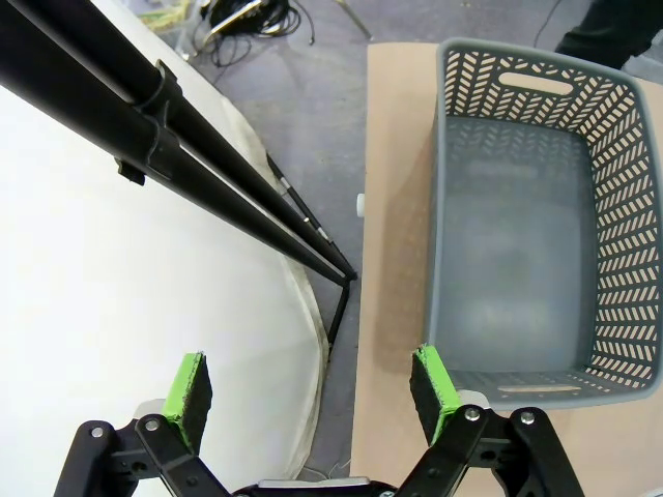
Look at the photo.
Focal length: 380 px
The camera sees the spot at (351, 314) at a depth of 126.0 cm.
From where the picture was taken, the spot at (453, 432) is about 8.9 cm away.
The distance from the camera to the spot at (300, 374) exceeds that to the spot at (503, 329) by 64.7 cm.
In this image, the spot at (344, 254) is behind the spot at (140, 201) by roughly 75.2 cm.
